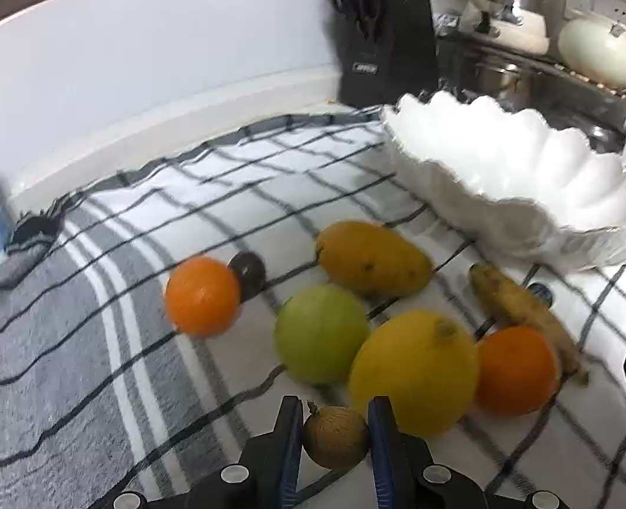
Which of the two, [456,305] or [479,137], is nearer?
[456,305]

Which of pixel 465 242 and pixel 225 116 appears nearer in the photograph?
pixel 465 242

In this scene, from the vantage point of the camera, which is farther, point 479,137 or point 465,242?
point 479,137

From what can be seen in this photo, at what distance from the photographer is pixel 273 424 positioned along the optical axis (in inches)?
6.40

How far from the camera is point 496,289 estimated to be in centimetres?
20.1

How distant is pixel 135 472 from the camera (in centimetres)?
14.0

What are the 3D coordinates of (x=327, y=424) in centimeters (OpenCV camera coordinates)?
(0.4, 5.2, 10.3)

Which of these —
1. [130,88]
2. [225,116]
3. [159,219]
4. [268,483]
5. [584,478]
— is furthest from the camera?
[225,116]

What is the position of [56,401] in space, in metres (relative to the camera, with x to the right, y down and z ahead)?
(-0.161, 0.081, 0.168)

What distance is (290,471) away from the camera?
7.6 cm

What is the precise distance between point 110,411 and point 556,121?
0.767 metres

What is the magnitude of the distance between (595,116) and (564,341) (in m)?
0.684

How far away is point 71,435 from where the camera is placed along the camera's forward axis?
0.153 metres

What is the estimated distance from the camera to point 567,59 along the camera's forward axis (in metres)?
0.461

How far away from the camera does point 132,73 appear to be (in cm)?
36.4

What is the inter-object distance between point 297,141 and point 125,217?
0.214m

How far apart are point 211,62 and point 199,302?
0.380 m

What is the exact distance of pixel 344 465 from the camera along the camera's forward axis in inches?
4.01

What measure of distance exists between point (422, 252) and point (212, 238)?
0.526 ft

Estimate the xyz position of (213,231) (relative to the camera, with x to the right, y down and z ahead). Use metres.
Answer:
(-0.081, -0.021, 0.289)

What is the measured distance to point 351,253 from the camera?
21.5 centimetres

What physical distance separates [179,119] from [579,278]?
1.550 ft

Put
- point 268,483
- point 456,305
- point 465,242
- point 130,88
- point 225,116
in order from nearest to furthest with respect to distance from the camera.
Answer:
1. point 268,483
2. point 456,305
3. point 465,242
4. point 130,88
5. point 225,116
